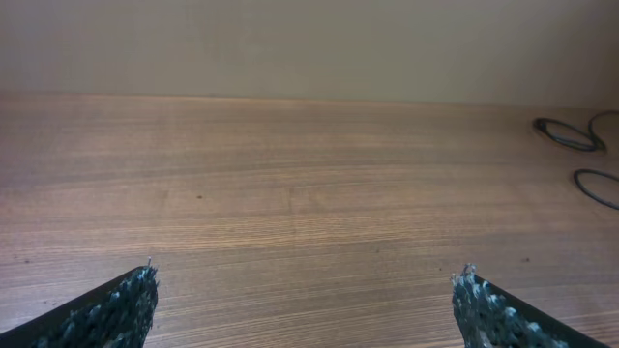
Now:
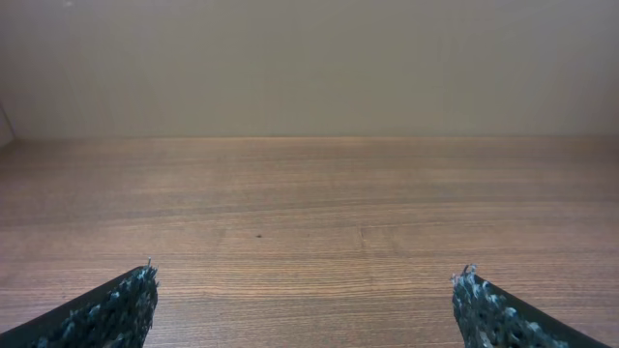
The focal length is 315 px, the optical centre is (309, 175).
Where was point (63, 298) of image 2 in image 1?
[15, 259]
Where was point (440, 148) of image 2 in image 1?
[366, 113]
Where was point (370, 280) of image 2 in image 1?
[294, 232]
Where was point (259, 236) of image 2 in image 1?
[200, 197]
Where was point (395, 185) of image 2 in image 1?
[322, 148]
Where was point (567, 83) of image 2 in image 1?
[475, 59]
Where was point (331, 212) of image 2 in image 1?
[264, 174]
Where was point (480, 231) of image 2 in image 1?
[386, 190]
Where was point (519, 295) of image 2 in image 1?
[405, 239]
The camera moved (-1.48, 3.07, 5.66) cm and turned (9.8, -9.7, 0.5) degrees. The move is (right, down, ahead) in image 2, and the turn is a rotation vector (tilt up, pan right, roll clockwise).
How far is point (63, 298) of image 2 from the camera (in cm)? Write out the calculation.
Same point in image 1: (15, 259)
Lens distortion: small
Corrected for the turn = (15, 259) rotated by (-9.8, 9.7, -0.5) degrees = (90, 307)
Disparity in x = 90 - 63 = 27 px
Pixels from centre = 90 - 309 = -219 px
Depth = (focal length × move right - pixels from centre × move ahead) / disparity = (315 × (-1.48) - (-219) × 5.66) / 27 = (-466.2 - (-1239.54)) / 27 = 773.34 / 27 = 28.6 cm
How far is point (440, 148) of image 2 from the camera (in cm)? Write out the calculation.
Same point in image 1: (366, 113)
Lens distortion: small
Corrected for the turn = (366, 113) rotated by (-9.8, 9.7, -0.5) degrees = (421, 165)
Disparity in x = 421 - 440 = -19 px
Pixels from centre = 421 - 309 = 112 px
Depth = (focal length × move right - pixels from centre × move ahead) / disparity = (315 × (-1.48) - 112 × 5.66) / (-19) = (-466.2 - 633.92) / (-19) = -1100.12 / (-19) = 57.9 cm
